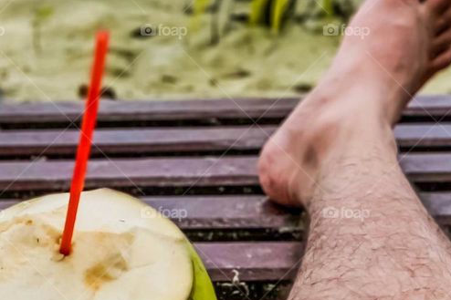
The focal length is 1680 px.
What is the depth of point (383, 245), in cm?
110.6
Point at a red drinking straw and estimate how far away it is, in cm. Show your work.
Pixel: (84, 138)
Edge pixels: (63, 254), (105, 30)
Span in the image = √((105 − 63)² + (254 − 30)²) = 228 px
Real span ≈ 12.7 cm
Depth = focal length × real span ÷ span in the image = 1680 × 12.7 ÷ 228 = 93.6 cm
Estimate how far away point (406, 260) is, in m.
1.083
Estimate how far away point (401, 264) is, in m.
1.077
